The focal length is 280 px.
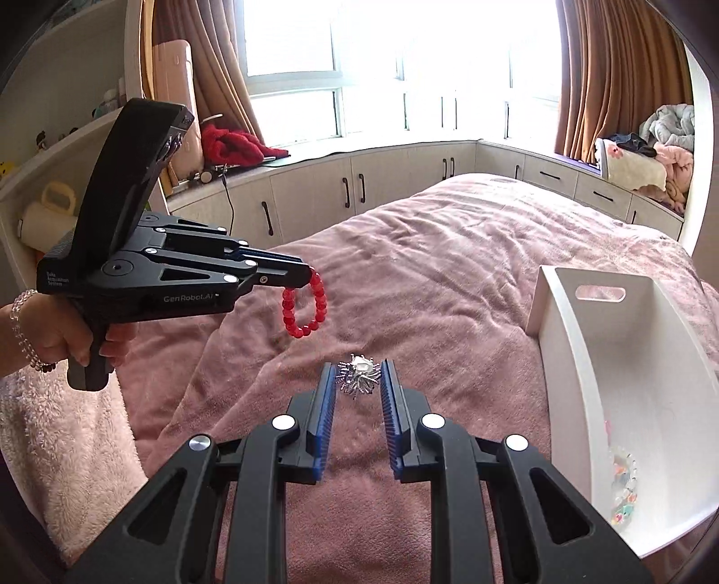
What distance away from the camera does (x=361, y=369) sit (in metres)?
0.118

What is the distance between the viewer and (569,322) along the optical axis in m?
0.177

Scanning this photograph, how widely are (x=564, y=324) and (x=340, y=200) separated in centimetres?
102.2

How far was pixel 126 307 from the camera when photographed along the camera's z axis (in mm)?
91

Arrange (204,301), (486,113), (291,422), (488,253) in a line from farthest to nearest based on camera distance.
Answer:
(486,113)
(488,253)
(204,301)
(291,422)

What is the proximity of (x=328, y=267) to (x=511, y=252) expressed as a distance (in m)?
0.310

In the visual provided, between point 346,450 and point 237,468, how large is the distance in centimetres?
17.9

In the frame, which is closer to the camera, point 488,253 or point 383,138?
point 488,253

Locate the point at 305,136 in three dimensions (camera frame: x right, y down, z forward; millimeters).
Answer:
(-335, -1009, 1485)

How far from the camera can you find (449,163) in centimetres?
141.1

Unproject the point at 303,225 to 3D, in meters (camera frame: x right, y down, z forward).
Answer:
(-0.213, -0.281, 1.020)

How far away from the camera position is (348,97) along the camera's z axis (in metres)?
1.487

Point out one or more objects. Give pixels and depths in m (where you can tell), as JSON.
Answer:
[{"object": "spiky silver brooch", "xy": [358, 375], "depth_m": 0.117}, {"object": "white box", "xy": [571, 342], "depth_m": 0.162}, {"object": "pale beaded bracelet", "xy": [623, 488]}]

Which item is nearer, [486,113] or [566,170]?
[566,170]

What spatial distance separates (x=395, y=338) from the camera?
0.311 metres

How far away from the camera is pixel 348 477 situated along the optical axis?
19.4 centimetres

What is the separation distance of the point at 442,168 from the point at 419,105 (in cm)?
102.6

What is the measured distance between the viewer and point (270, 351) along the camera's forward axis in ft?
1.047
